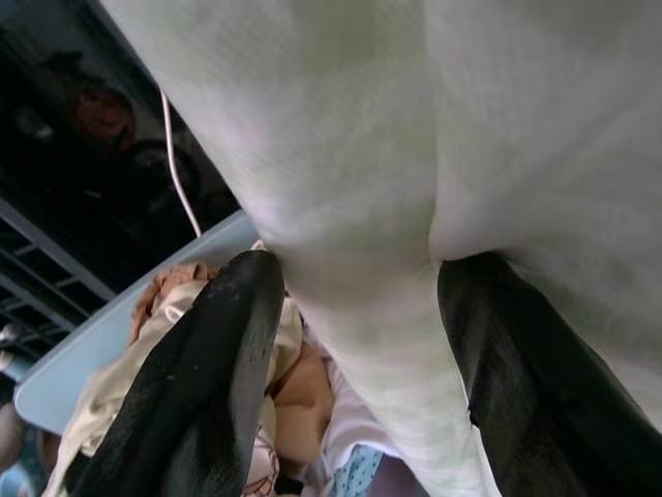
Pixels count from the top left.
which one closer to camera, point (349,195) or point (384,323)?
point (349,195)

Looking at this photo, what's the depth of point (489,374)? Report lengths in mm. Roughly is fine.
71 mm

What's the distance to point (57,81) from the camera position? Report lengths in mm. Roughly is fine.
881 mm

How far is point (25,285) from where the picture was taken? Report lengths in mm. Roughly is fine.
975 mm

